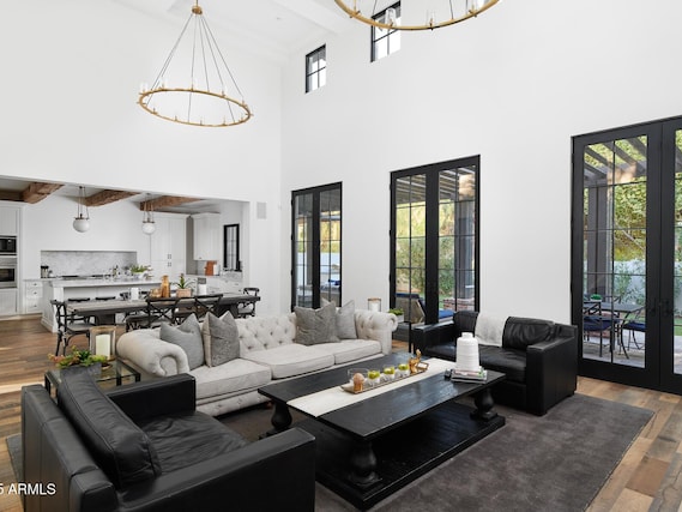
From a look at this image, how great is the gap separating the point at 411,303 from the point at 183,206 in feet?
26.1

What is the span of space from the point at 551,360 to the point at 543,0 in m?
4.16

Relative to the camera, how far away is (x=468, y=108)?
5689 mm

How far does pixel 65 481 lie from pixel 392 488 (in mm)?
1668

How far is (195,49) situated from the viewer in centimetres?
773

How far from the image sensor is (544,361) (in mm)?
3581

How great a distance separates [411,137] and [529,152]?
1868 millimetres

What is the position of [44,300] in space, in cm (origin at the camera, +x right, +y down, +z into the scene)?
(-596, 89, 872)

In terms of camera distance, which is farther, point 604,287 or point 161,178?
point 161,178

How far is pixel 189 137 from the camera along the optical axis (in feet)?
25.4

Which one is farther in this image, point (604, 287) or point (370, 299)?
point (370, 299)

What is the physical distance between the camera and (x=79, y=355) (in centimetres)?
313

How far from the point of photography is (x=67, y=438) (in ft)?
5.48

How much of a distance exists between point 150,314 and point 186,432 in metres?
3.90

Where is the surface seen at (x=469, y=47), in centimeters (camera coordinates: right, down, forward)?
(173, -281, 566)

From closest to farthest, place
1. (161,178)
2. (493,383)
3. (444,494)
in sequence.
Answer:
1. (444,494)
2. (493,383)
3. (161,178)

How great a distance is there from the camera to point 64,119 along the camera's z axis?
6464mm

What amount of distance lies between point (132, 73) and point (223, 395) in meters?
5.95

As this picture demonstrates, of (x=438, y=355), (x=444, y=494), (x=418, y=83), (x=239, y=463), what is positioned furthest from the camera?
(x=418, y=83)

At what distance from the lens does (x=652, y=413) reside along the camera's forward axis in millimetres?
3597

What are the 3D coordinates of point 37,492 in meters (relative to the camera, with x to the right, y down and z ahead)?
(-1.33, 1.04, 1.91)

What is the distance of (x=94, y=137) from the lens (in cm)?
674

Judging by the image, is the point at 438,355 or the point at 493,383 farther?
the point at 438,355
